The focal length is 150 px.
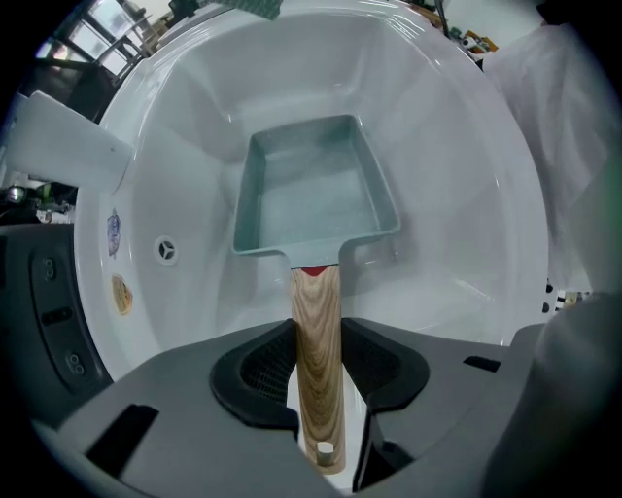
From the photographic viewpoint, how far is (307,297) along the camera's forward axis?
99 mm

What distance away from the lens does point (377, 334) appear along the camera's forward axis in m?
0.066

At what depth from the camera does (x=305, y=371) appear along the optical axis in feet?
0.271

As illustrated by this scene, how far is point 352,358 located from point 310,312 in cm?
4.0

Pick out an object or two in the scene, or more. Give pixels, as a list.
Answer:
- pale green rectangular pan (314, 194)
- white sink (185, 135)

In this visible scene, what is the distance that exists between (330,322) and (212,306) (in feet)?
0.462

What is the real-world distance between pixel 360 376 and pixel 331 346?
26 millimetres

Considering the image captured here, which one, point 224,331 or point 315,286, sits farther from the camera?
point 224,331

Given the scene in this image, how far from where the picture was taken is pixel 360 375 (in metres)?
0.069

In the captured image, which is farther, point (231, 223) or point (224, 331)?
point (231, 223)

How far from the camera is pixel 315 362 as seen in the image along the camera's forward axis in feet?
0.272

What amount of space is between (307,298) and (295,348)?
37mm

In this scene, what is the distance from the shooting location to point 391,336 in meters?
0.062

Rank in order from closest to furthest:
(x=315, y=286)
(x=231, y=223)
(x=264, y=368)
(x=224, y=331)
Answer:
1. (x=264, y=368)
2. (x=315, y=286)
3. (x=224, y=331)
4. (x=231, y=223)

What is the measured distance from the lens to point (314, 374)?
8.0cm

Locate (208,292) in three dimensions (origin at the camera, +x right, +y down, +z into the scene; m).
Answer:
(-0.125, 0.051, 0.147)

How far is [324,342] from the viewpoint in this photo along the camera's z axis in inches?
3.40

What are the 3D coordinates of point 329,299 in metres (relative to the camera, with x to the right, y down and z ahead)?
(0.010, 0.035, 0.098)
